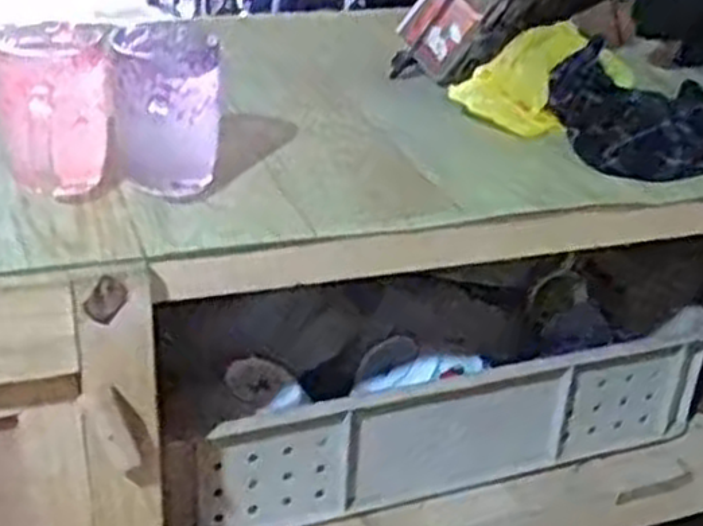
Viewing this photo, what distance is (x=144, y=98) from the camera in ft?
2.45

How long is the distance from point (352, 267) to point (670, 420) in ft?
1.61

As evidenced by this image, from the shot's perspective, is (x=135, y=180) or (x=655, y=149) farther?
(x=655, y=149)

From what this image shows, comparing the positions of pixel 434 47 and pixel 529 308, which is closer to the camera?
pixel 434 47

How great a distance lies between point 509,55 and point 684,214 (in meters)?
0.23

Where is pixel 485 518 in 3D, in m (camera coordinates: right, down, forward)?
(0.128, 0.245, 0.978)

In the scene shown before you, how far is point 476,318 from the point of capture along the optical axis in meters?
1.20

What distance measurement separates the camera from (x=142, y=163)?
0.77 metres

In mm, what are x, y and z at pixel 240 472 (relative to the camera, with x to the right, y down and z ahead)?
(-97, 183, 902)

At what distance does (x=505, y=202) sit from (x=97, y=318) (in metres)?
0.33

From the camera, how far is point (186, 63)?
29.36 inches

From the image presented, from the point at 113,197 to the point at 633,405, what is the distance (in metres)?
0.58

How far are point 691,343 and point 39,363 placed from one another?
642 millimetres

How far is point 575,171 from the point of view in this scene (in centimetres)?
86.8

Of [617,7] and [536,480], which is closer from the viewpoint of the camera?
[536,480]

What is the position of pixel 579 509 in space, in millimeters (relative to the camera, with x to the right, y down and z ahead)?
(228, 246, 1014)

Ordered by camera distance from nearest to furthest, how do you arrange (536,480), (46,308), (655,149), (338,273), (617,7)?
(46,308) < (338,273) < (655,149) < (536,480) < (617,7)

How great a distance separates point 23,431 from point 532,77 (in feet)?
1.79

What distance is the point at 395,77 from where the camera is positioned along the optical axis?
1063mm

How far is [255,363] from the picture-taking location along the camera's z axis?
94.9cm

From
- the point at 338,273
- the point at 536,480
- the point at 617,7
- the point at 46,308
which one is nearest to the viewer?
the point at 46,308

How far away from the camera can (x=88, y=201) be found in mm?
784

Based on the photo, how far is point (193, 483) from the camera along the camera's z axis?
87.7 centimetres
